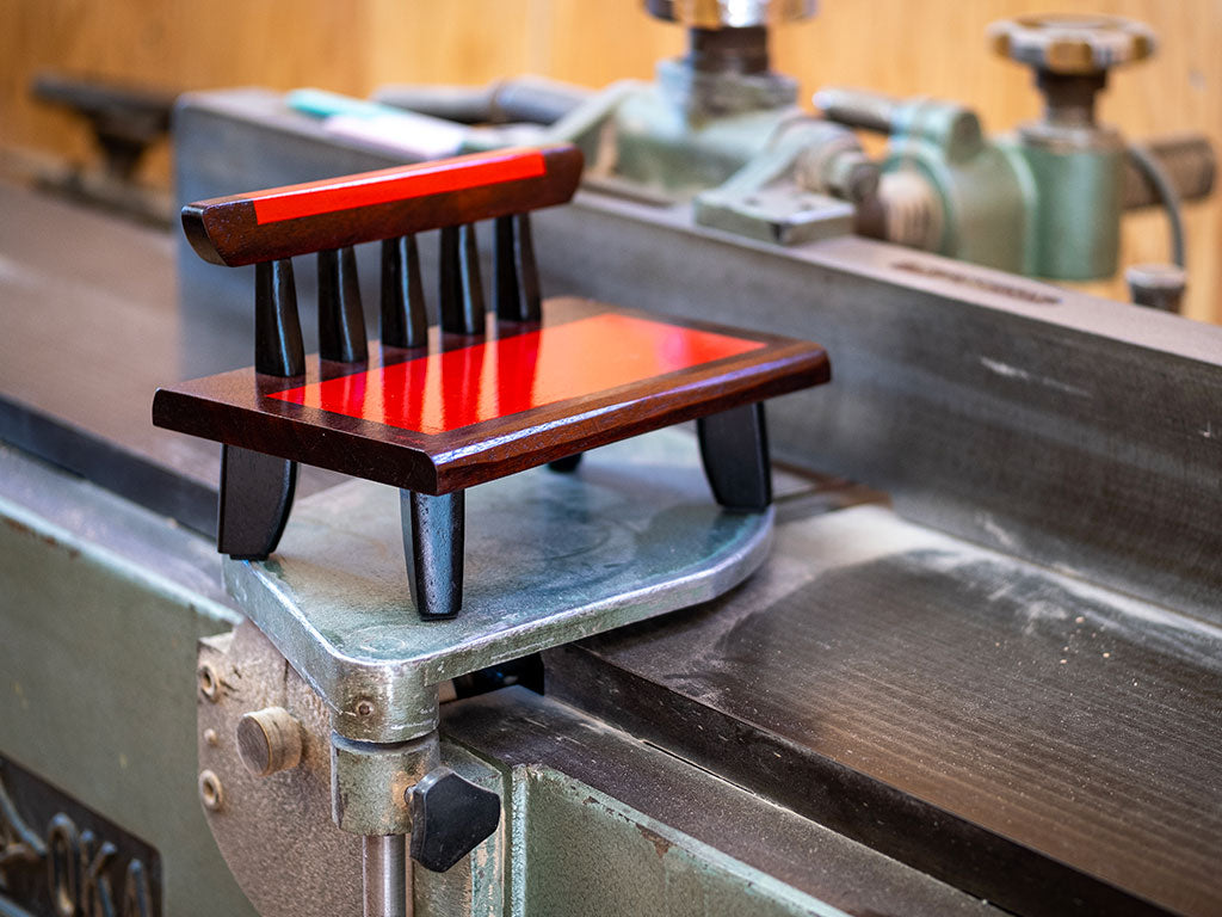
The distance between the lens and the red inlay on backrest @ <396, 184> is 110 centimeters.
